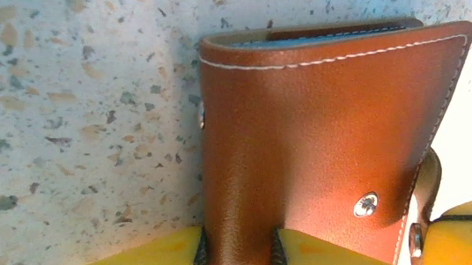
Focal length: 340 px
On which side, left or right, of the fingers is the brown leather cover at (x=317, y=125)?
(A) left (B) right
B
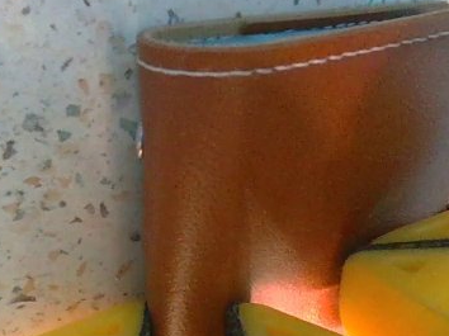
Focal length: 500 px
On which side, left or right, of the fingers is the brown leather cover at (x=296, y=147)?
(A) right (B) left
A
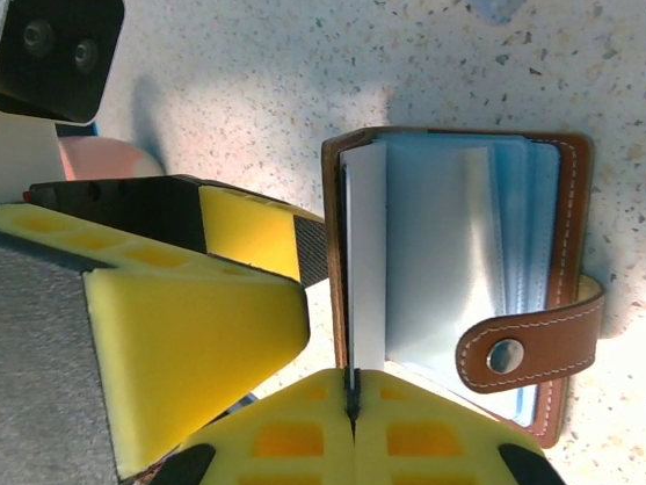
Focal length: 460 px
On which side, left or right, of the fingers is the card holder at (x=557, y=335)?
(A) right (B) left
A
